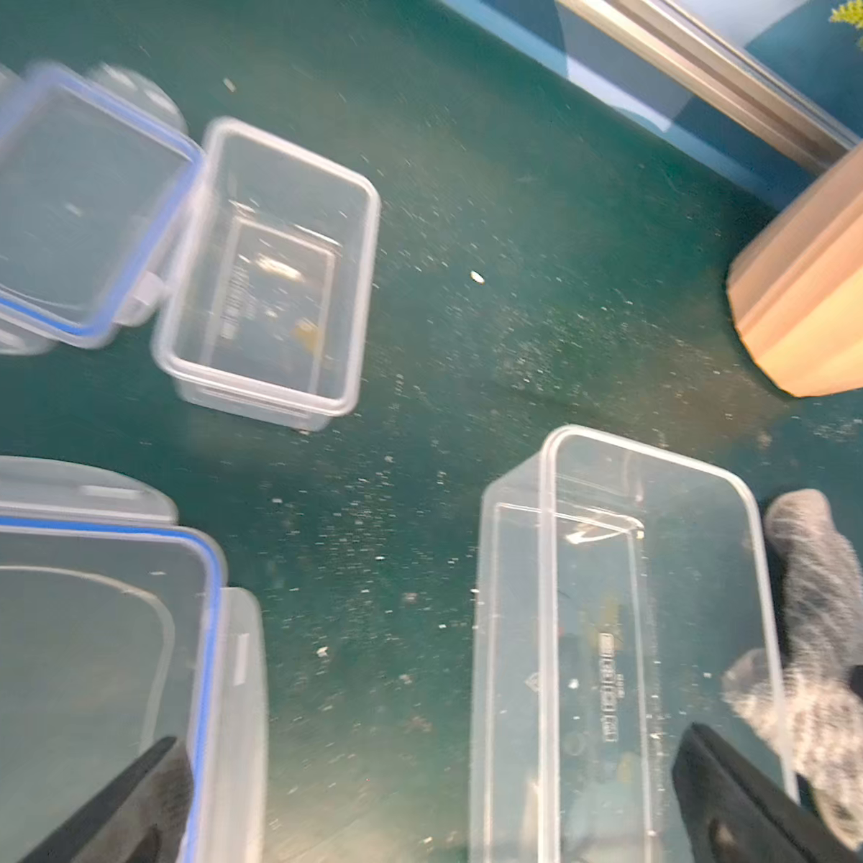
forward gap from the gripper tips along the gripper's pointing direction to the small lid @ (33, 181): 204 millimetres.
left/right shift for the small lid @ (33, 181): Left: 193 millimetres.
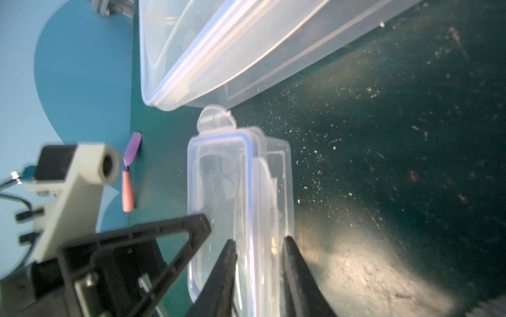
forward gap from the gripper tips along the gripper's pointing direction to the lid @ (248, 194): 19 millimetres.
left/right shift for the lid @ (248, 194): Left: 8 millimetres.
